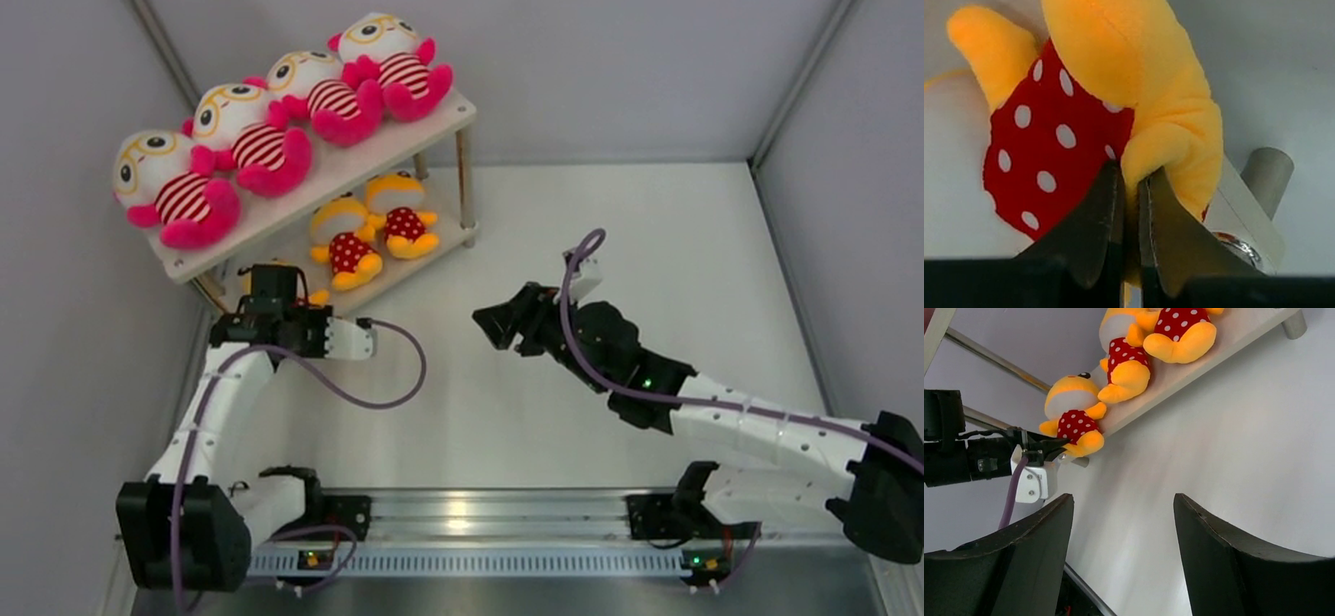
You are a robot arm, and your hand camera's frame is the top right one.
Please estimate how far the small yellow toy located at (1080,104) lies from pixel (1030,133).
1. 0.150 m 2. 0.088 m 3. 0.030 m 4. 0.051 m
3. 0.030 m
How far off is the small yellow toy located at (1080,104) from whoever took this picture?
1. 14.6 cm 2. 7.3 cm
1. 14.6 cm
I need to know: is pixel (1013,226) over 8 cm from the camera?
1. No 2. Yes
2. Yes
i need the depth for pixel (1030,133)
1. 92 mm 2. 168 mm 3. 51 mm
2. 168 mm
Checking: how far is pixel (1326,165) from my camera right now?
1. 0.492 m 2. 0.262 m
2. 0.262 m
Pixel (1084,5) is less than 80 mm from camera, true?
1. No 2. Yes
1. No
